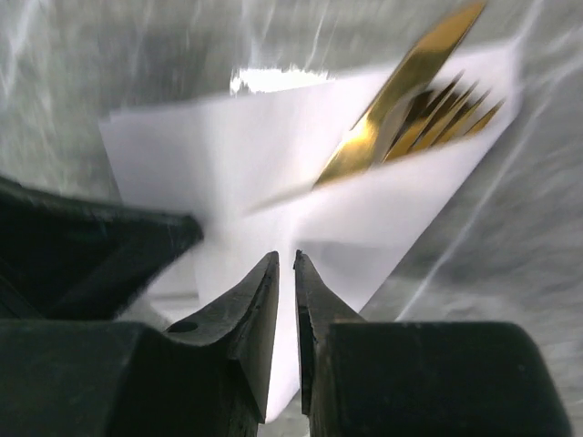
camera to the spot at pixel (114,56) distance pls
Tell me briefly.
Roughly 0.187 metres.
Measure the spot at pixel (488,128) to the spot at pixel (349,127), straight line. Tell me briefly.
Best guess: 0.059 metres.
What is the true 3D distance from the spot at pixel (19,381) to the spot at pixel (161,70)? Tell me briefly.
The distance is about 0.181 metres.
